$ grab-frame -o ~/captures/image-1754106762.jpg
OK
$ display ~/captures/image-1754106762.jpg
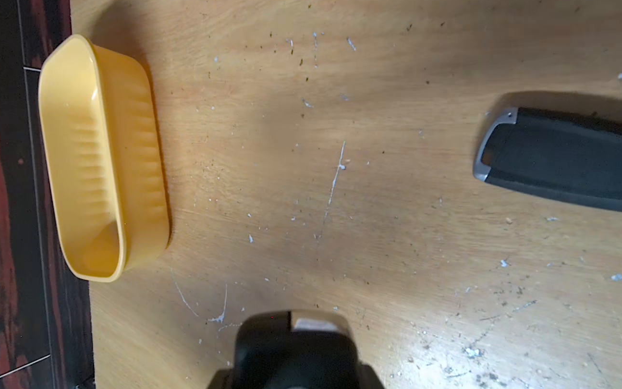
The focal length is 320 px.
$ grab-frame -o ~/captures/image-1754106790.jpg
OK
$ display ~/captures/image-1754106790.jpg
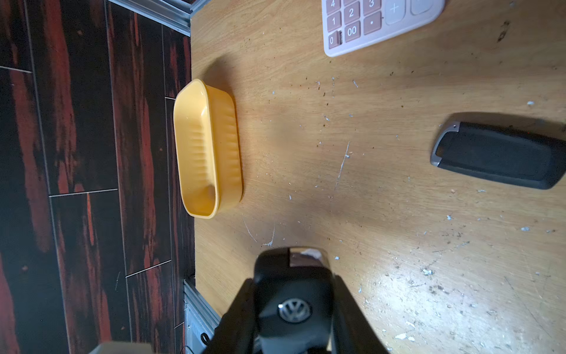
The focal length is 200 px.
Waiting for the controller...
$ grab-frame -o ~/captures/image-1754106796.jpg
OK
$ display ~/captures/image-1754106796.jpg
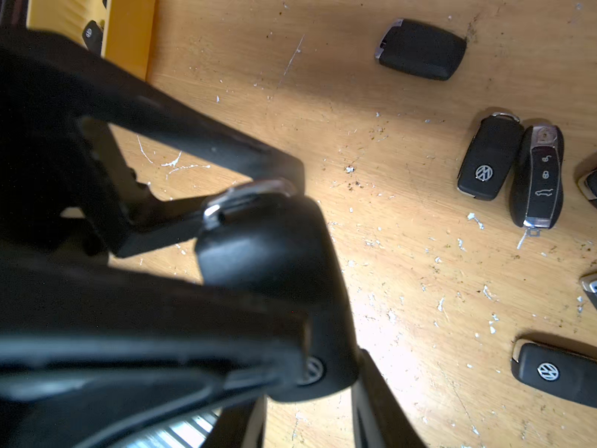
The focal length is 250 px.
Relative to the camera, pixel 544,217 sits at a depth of 7.5 inches.
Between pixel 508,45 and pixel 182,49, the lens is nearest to pixel 508,45.
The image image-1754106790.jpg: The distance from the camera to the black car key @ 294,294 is 2.9 inches.
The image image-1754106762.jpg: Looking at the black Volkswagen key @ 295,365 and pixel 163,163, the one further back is pixel 163,163.
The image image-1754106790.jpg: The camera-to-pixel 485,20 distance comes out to 6.3 inches.
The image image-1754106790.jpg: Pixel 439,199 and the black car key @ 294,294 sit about 7.3 inches from each other.
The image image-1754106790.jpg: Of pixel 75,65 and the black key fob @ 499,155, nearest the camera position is the black key fob @ 499,155.
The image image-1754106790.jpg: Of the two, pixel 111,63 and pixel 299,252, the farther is pixel 111,63.
